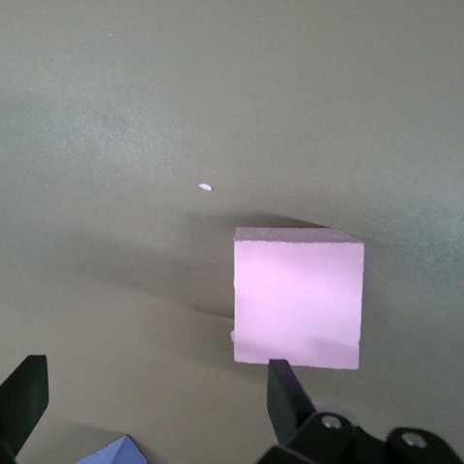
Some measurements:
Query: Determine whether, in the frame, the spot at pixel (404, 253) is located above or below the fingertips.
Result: above
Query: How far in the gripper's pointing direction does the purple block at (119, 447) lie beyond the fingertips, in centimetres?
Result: 9 cm
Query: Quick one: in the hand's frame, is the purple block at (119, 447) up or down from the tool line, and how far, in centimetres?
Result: 9 cm down
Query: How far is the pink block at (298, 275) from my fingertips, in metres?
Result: 0.08 m
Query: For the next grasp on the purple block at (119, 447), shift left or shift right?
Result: left
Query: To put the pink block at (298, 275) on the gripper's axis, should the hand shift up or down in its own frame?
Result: up
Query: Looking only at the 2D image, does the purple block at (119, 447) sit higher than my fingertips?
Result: no
